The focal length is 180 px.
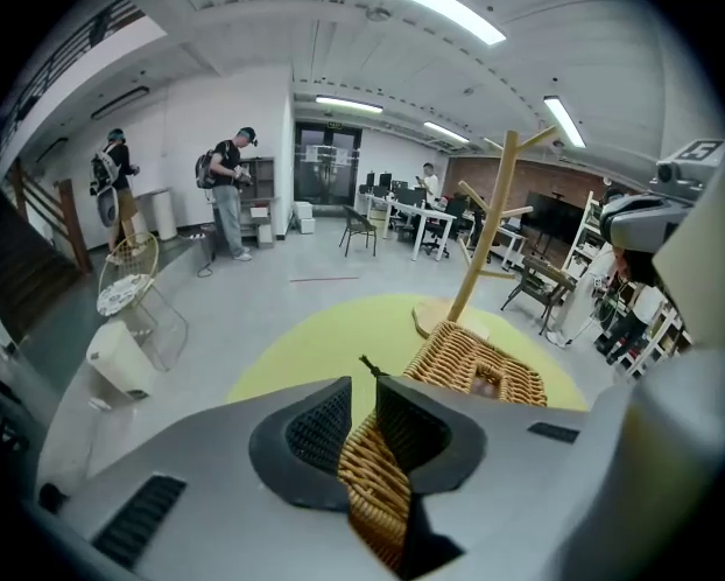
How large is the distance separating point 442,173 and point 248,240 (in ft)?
19.168

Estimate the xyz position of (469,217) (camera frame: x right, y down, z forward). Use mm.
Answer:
(2662, -1816, 3804)

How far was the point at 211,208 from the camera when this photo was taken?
2.059m

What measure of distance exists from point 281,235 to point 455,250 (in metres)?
3.479

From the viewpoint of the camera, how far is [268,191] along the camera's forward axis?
2203 mm

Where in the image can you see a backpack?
(206, 170)

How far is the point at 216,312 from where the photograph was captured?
1.210m

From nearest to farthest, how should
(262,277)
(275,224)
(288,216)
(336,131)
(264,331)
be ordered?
(264,331)
(262,277)
(275,224)
(288,216)
(336,131)

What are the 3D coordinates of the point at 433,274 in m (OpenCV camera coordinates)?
(0.960, -0.214, 2.288)

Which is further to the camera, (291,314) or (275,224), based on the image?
(275,224)

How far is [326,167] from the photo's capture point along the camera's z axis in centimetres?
414.5

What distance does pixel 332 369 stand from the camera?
22.9 cm

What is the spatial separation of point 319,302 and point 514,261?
400.5 centimetres

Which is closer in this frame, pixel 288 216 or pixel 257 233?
pixel 257 233

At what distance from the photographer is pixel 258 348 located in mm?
1024

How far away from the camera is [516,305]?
188.6 centimetres

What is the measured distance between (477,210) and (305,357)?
404.7cm

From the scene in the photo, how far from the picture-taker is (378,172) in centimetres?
447.0
